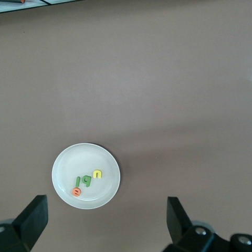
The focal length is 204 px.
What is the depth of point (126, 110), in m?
0.589
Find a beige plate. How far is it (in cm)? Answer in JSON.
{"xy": [106, 193], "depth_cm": 60.1}
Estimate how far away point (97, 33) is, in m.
0.569
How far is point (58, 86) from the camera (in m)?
0.587
